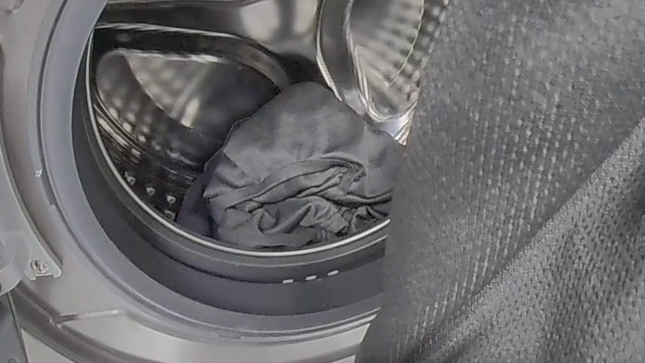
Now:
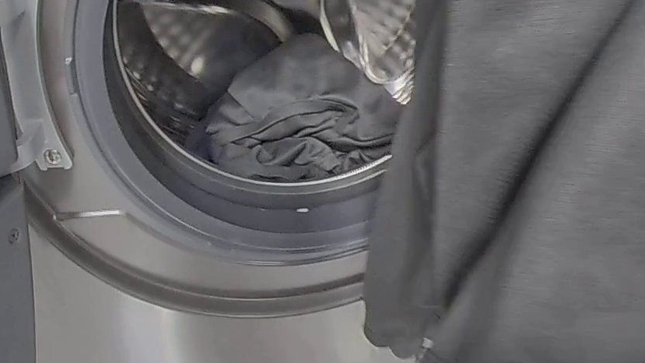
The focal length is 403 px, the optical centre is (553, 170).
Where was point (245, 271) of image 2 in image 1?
[257, 353]
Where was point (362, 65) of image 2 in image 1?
[364, 108]
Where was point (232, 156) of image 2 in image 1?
[232, 224]
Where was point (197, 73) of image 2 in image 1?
[192, 119]
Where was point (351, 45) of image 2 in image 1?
[351, 86]
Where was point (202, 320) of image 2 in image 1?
out of view
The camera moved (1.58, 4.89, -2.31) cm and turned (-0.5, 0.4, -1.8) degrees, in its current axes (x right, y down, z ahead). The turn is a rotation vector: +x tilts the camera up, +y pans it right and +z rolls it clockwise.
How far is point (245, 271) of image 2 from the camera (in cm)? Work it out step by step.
In image 1: (257, 353)
Lens distortion: too large to triangulate
Depth ≈ 27.1 cm
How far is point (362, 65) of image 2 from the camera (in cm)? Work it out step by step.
In image 1: (364, 108)
Lens distortion: too large to triangulate
Depth ≈ 54.1 cm
